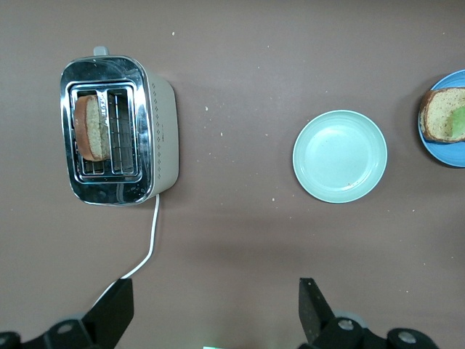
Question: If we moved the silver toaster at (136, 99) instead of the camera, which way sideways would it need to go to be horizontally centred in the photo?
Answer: right

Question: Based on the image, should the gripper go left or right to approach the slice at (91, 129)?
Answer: left

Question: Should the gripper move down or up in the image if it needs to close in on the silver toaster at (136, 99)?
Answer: up

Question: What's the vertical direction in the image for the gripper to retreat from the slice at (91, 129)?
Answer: down

